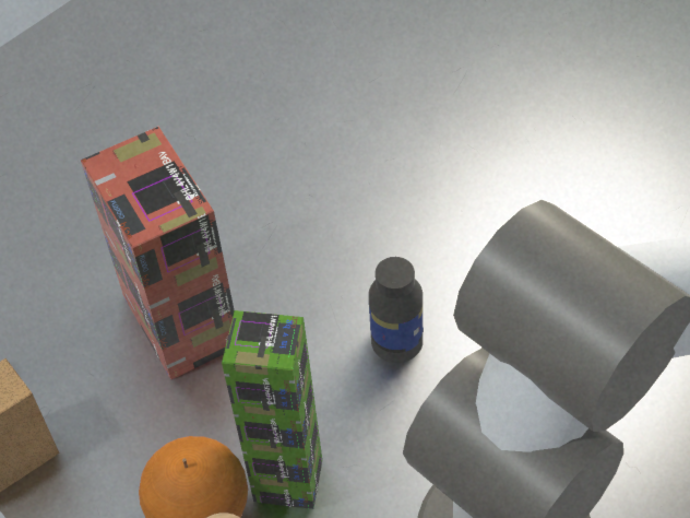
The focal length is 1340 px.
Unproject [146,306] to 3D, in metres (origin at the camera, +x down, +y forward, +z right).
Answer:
(0.036, 1.012, -0.149)

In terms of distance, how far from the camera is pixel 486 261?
771 mm

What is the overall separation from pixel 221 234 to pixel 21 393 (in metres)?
0.261

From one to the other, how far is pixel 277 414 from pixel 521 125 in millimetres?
448

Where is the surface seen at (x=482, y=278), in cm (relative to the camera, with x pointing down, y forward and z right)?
(1.1, 77.3, 7.9)

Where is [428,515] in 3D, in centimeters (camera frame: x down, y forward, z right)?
(18.3, 96.0, 6.0)

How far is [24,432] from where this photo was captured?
39.26 inches

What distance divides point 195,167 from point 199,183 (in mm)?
19

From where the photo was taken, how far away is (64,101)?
4.174ft

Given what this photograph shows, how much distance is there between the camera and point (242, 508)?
0.971m

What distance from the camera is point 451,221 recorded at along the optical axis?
116.3cm

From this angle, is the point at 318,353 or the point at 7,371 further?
the point at 318,353

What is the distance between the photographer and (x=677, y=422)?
1034 millimetres

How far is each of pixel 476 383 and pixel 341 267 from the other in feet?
1.050

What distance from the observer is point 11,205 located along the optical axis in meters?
1.198

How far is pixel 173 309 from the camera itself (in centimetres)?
101.4

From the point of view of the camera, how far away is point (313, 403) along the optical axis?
3.134 ft

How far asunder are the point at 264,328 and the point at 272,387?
3.9cm

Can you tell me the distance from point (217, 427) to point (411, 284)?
191mm
